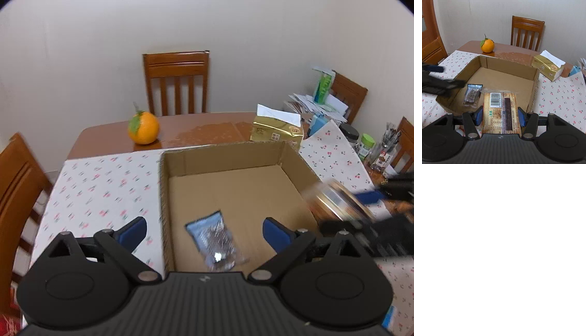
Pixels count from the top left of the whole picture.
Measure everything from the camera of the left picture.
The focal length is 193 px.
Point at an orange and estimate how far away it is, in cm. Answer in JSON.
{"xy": [143, 128], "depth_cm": 42.2}
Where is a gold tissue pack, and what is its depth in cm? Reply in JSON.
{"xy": [277, 131], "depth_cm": 43.7}
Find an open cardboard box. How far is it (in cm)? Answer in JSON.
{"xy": [297, 157], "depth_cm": 33.5}
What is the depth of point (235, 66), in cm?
108.7
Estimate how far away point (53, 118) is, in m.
1.026
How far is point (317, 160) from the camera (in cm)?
44.2
